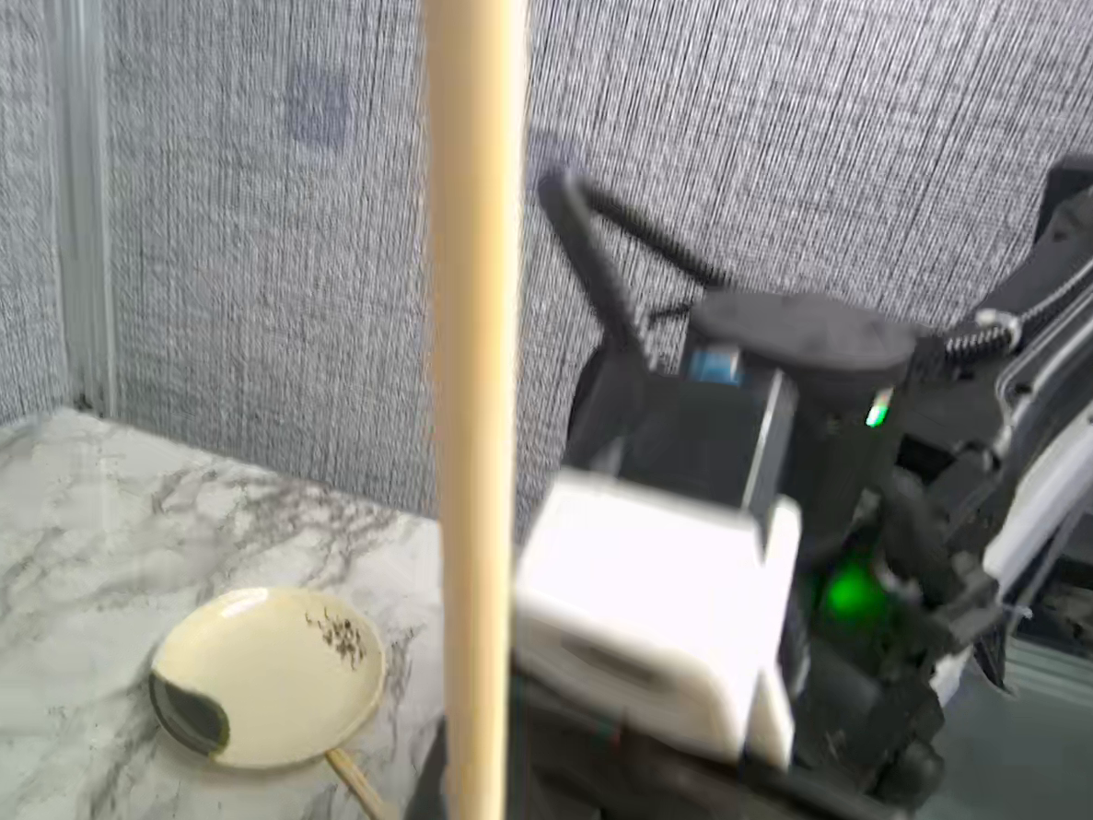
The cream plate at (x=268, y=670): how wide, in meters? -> 0.143m
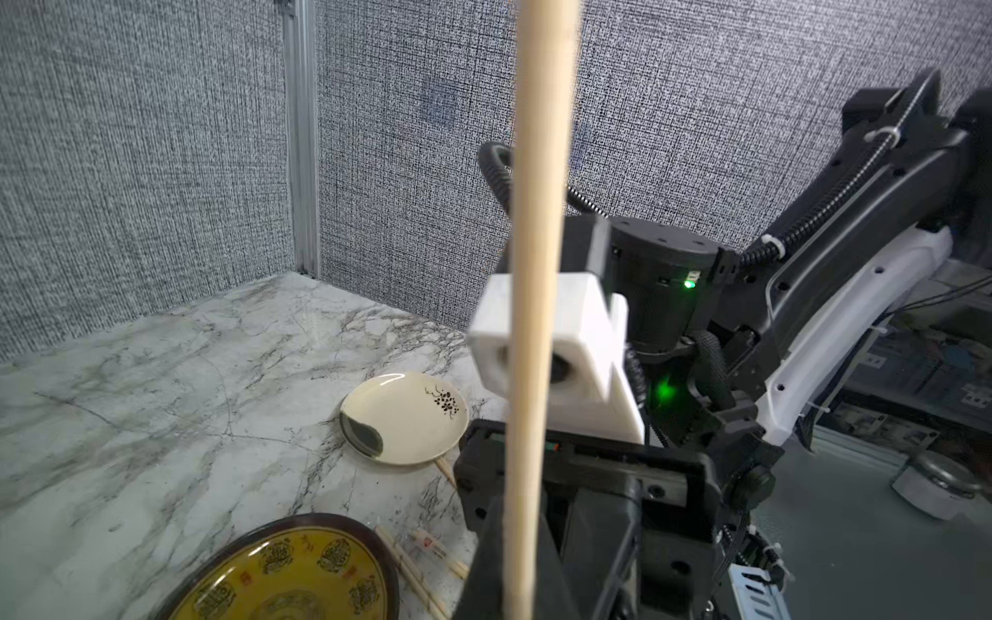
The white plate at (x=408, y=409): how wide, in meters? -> 0.147m
